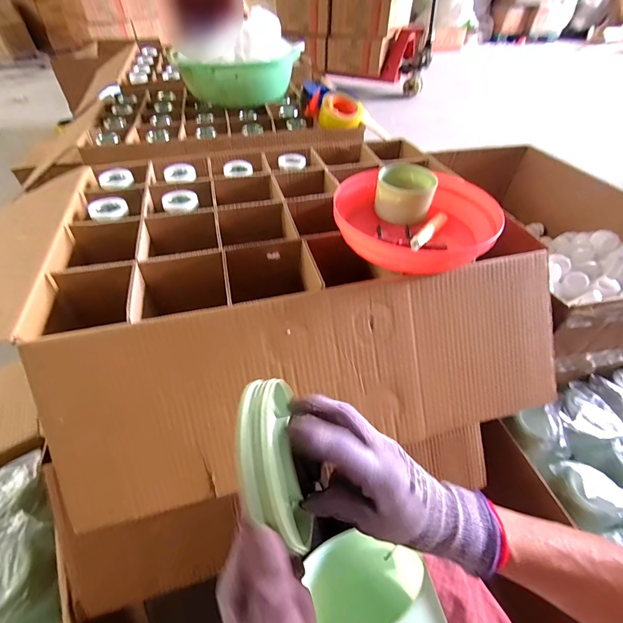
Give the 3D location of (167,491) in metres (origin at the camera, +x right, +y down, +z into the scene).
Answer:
(-0.166, 0.207, 0.383)

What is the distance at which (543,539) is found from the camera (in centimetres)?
26.8

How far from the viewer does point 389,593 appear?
1.142ft

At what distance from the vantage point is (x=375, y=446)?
251 millimetres

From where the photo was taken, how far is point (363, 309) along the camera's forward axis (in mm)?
420

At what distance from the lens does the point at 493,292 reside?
18.74 inches

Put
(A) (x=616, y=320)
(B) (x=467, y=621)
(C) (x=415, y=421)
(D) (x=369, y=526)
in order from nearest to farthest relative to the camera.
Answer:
(D) (x=369, y=526) → (B) (x=467, y=621) → (C) (x=415, y=421) → (A) (x=616, y=320)

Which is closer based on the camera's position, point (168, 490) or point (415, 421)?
point (168, 490)

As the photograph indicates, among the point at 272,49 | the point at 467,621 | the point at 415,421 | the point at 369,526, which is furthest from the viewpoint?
the point at 272,49

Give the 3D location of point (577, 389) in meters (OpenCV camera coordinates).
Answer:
(0.585, 0.171, 0.731)

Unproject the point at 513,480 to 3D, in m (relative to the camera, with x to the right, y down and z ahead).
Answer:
(0.374, 0.313, 0.616)

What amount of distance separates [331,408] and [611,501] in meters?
0.638

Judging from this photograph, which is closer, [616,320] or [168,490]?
[168,490]

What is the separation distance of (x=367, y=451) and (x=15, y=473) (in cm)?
65.5

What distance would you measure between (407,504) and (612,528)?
1.853 ft

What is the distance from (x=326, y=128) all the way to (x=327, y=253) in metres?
0.526

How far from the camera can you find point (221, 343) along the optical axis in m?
0.391

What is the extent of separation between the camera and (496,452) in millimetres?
644

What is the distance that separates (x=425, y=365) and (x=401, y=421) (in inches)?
3.29

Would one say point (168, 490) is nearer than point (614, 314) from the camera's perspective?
Yes

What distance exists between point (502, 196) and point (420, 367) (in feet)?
3.474

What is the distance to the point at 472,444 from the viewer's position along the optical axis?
58.3 centimetres

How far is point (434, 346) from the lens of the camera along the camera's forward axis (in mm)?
461
